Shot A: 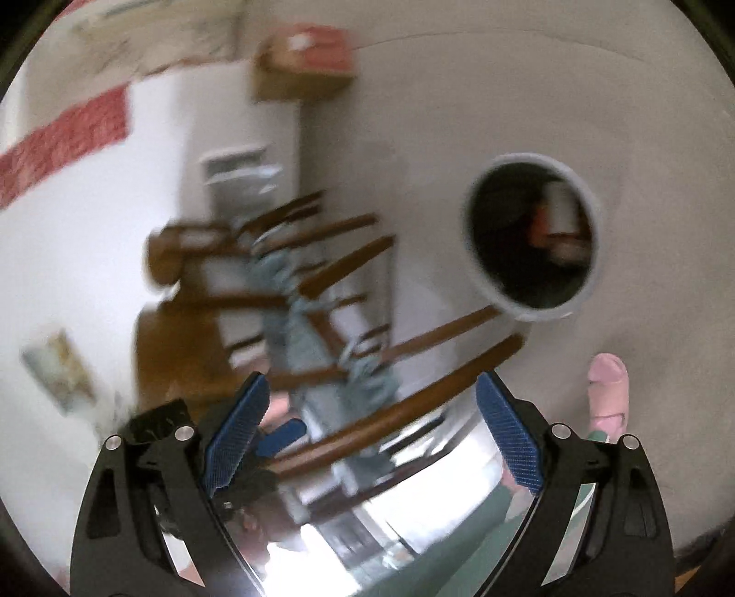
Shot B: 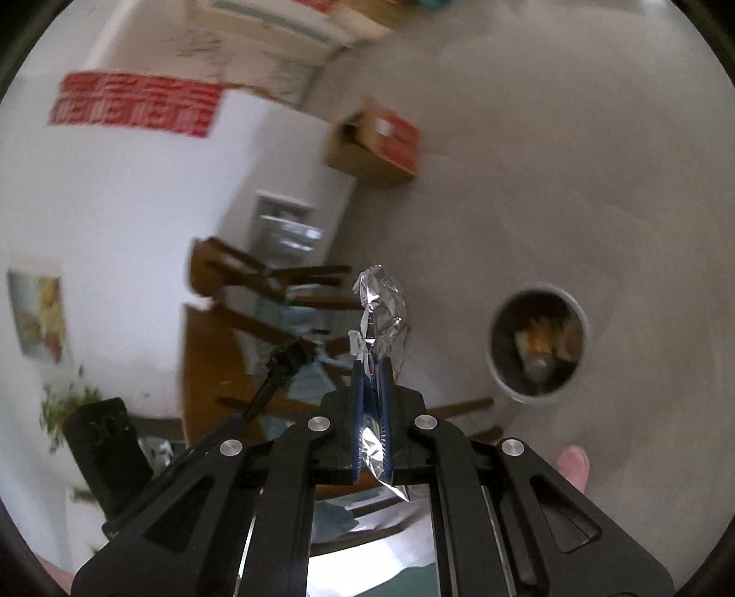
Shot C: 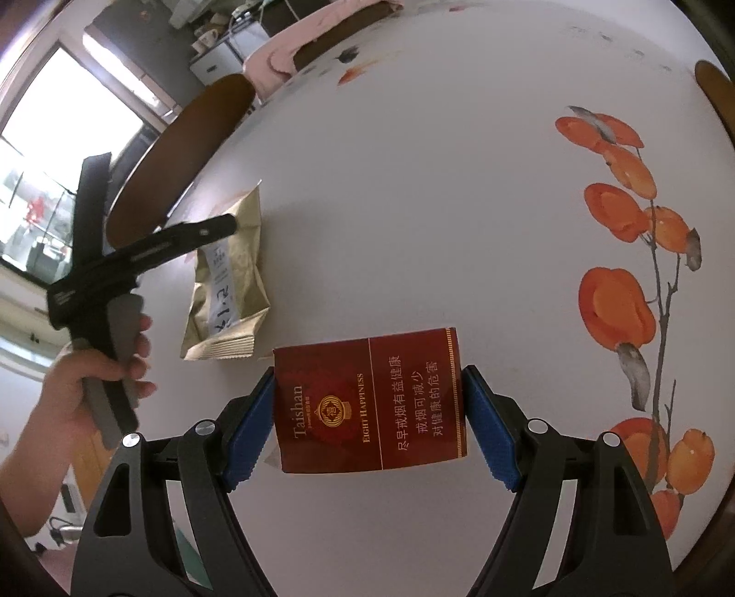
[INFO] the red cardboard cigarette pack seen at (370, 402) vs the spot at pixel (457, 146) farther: the spot at pixel (457, 146)
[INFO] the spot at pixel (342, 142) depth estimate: 25.7 cm
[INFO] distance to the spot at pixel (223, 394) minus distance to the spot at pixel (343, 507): 6.3 cm
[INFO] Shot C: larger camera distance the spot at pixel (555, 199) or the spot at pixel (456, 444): the spot at pixel (555, 199)
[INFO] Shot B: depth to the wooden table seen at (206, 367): 39.7 cm
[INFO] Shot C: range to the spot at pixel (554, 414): 12.4 cm
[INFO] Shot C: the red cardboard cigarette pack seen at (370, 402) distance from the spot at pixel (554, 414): 10.8 cm
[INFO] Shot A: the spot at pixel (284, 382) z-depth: 50.1 cm
